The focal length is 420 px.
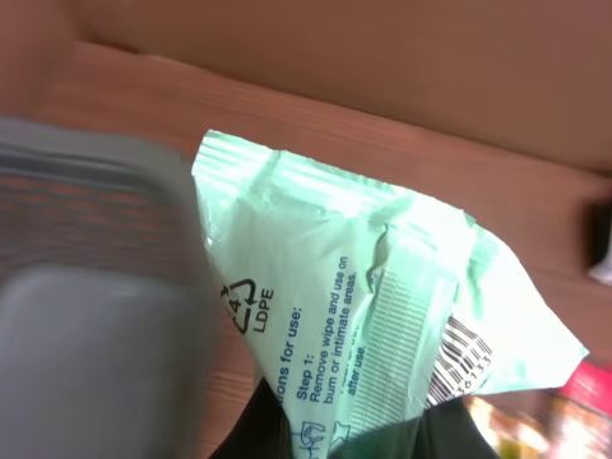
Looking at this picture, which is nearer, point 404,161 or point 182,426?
point 182,426

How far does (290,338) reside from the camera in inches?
2.70

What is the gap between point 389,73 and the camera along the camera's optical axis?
527mm

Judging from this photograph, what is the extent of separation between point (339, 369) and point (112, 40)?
685 millimetres

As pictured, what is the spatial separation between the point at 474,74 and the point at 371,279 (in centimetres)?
50.1

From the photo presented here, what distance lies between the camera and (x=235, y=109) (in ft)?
1.92

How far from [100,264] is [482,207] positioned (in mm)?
473

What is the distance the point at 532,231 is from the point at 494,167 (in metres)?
0.10

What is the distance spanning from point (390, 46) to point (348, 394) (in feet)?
1.64

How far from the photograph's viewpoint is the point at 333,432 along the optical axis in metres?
0.06

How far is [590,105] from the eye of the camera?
1.553 ft

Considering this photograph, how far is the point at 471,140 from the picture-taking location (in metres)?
0.58

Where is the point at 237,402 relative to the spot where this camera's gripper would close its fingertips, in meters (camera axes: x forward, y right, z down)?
(0.368, -0.082, 0.156)

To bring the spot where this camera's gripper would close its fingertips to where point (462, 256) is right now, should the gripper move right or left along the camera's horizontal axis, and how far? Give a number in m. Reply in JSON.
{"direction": "right", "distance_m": 0.020}

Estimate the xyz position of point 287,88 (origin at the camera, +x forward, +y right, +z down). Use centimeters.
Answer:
(59.8, -2.5, -20.2)

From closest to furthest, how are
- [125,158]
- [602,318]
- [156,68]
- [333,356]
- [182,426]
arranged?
[333,356] → [125,158] → [182,426] → [602,318] → [156,68]

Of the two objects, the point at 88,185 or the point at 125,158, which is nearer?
the point at 125,158

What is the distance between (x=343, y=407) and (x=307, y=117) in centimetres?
55.2

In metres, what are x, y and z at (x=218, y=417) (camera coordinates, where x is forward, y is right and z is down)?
(0.458, -0.094, 0.204)

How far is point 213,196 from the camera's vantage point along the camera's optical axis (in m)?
0.08

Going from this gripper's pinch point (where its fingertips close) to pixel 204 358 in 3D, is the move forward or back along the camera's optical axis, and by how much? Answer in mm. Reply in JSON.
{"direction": "forward", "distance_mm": 377}

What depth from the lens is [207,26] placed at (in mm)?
548

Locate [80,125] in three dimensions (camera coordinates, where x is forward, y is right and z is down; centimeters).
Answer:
(56.7, -29.2, -13.6)

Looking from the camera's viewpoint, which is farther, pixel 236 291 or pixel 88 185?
pixel 88 185

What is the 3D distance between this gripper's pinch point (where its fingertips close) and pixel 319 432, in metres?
0.03

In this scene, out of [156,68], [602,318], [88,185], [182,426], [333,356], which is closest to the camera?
[333,356]

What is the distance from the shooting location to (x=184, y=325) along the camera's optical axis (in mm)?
465
